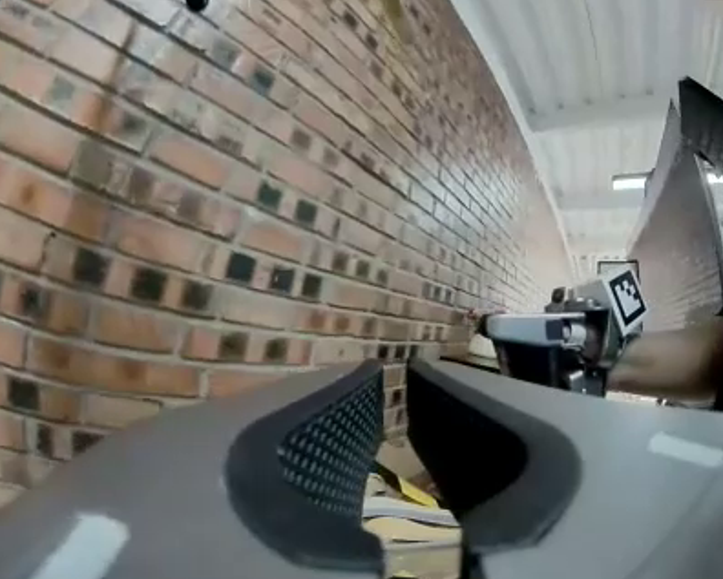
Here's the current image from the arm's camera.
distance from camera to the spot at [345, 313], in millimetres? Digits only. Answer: 586
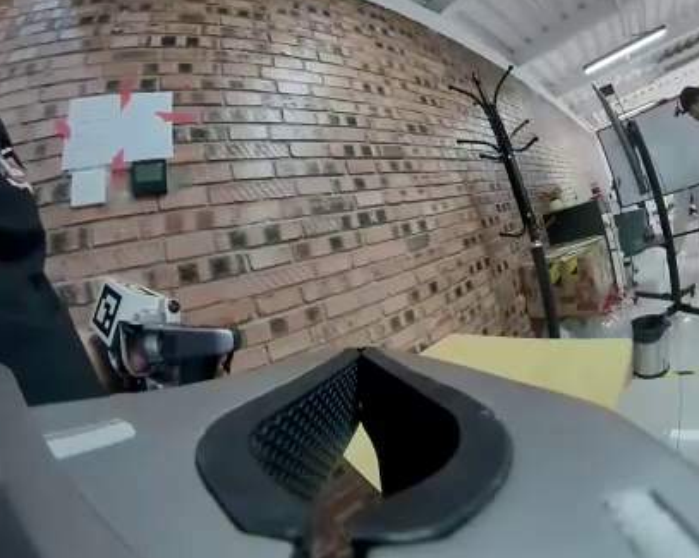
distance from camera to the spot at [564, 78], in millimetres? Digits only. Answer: 2536
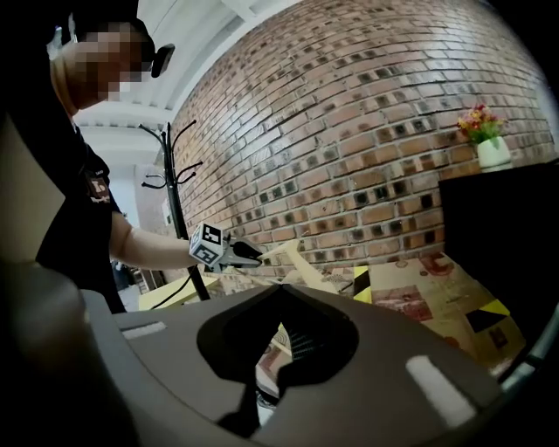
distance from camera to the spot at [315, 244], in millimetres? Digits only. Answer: 513
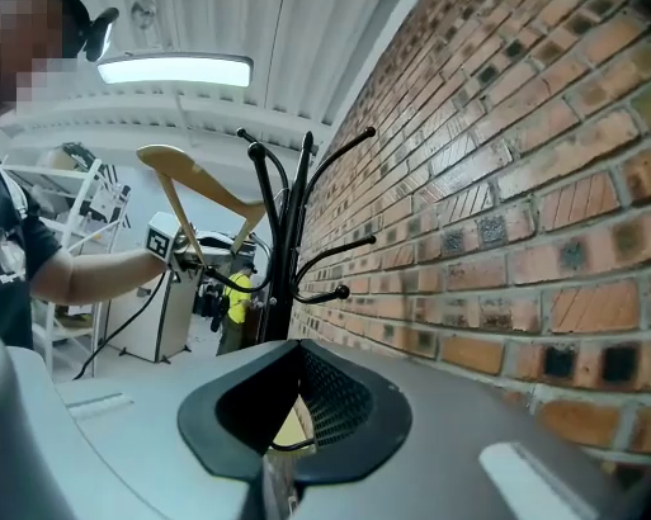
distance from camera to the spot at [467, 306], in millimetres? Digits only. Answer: 280
